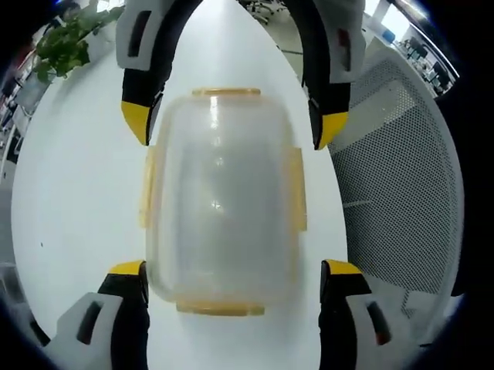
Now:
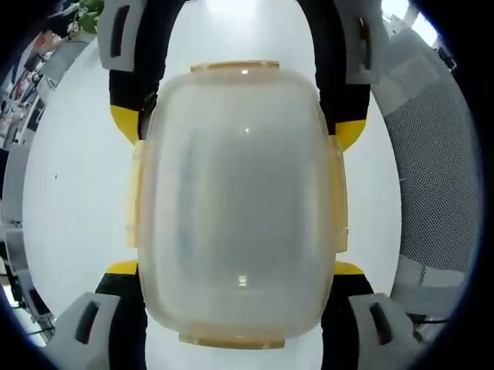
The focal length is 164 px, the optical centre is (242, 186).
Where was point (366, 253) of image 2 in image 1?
[301, 317]
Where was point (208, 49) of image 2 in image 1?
hidden
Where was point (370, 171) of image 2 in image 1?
[306, 250]
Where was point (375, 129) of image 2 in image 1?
[320, 197]
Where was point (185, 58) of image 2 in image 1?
[120, 136]
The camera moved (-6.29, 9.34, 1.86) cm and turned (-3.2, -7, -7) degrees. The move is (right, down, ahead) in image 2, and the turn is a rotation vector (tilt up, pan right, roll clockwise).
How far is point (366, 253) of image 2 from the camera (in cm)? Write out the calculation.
In image 1: (301, 317)
Lens distortion: too large to triangulate
Depth ~ 13.0 cm
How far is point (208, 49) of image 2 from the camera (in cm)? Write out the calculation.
In image 1: hidden, so can't triangulate
Depth ~ 19.1 cm
